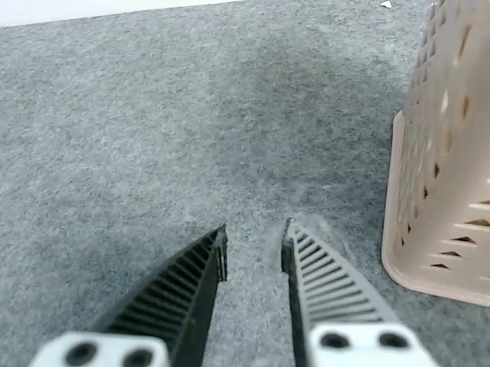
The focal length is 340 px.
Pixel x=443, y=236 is 61 millimeters above the floor.
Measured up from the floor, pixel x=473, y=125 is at 121 millimeters.
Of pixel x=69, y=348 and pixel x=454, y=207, pixel x=69, y=348 is higher.
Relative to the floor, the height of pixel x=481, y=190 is 97 millimeters.
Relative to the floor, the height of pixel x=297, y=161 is 0 millimeters.
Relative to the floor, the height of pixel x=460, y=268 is 33 millimeters.
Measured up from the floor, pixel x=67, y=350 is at 132 millimeters.
